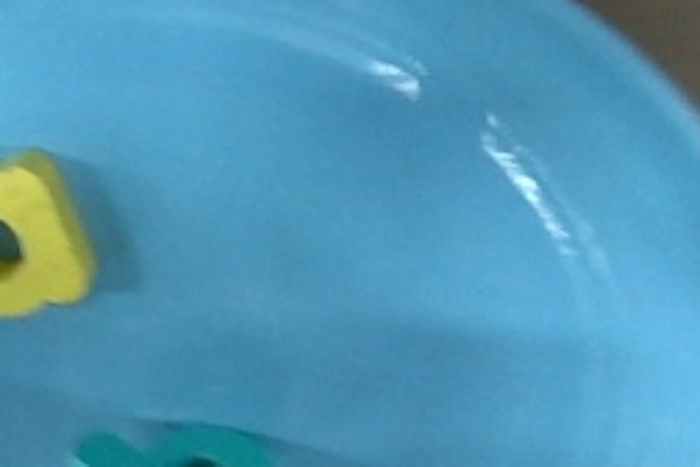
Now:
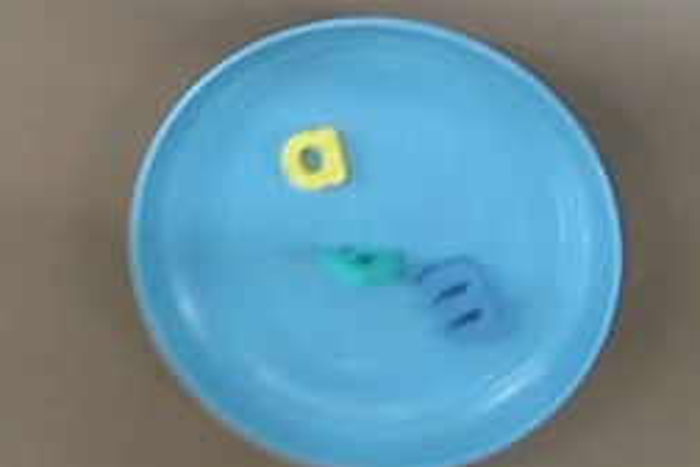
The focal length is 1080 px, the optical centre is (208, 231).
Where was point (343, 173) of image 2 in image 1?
[79, 277]
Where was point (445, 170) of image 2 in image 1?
[347, 254]
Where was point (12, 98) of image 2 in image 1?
out of view
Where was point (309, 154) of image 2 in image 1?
out of view
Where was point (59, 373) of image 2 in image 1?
out of view
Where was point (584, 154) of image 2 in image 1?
out of view
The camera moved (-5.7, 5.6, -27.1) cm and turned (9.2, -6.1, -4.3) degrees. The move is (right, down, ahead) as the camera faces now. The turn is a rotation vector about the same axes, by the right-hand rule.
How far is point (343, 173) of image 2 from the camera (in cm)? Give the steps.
Same point in image 1: (79, 277)
Lens distortion: small
Without the rotation = (79, 277) rotated by (-9.2, 6.1, 4.3) degrees = (184, 447)
Shift in y = 447 - 173 = 274 px
Pixels from centre = 447 - 231 = 216 px
Depth = (focal length * move down - pixels from centre * move ahead) / shift = (1080 * 5.6 - 216 * (-27.1)) / 274 = (6048 - (-5853.6)) / 274 = 11901.6 / 274 = 43.4 cm
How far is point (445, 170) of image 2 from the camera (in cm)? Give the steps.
Same point in image 1: (347, 254)
Lens distortion: small
Without the rotation = (347, 254) rotated by (-9.2, 6.1, 4.3) degrees = (461, 447)
Shift in y = 447 - 170 = 277 px
Pixels from centre = 447 - 231 = 216 px
Depth = (focal length * move down - pixels from centre * move ahead) / shift = (1080 * 5.6 - 216 * (-27.1)) / 277 = (6048 - (-5853.6)) / 277 = 11901.6 / 277 = 43.0 cm
